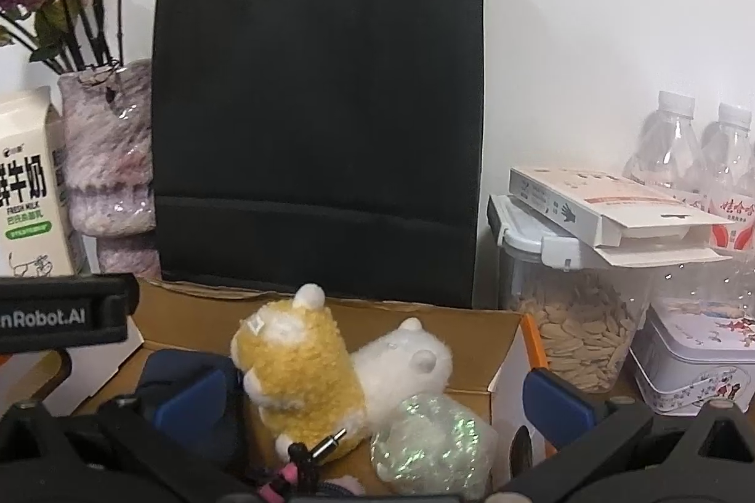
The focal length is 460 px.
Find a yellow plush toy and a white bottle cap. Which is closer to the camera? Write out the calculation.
Yellow plush toy: pixel (289, 353), depth ≈ 21.0 cm
White bottle cap: pixel (669, 101), depth ≈ 29.4 cm
Comparison: 21.0 < 29.4
Closer to the camera: yellow plush toy
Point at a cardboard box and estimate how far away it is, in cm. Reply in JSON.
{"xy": [632, 223], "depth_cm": 21.7}
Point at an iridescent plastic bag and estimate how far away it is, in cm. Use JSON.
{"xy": [436, 448], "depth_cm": 20.5}
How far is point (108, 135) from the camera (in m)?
0.314
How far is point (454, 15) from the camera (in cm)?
22.9
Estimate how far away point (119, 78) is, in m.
0.299
